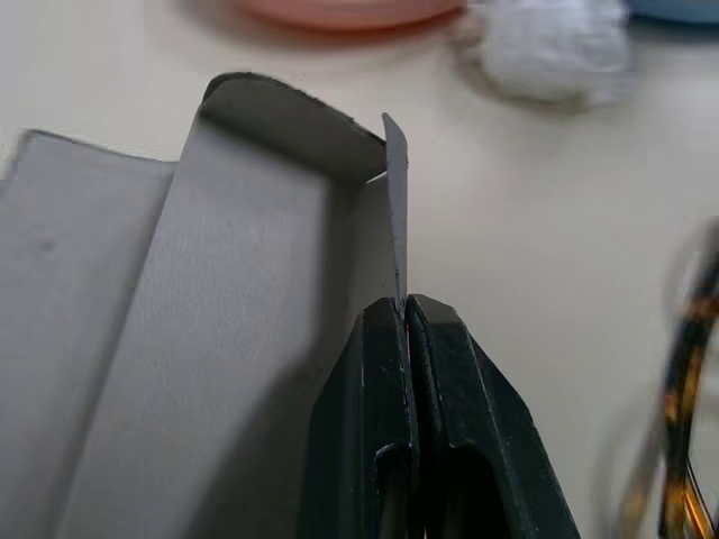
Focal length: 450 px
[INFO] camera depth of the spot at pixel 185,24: 234 mm
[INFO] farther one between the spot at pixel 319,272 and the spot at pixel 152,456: The spot at pixel 319,272
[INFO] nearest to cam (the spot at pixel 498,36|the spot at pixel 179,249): The spot at pixel 179,249
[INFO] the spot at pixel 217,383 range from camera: 90 mm
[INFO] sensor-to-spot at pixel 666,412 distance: 118 mm
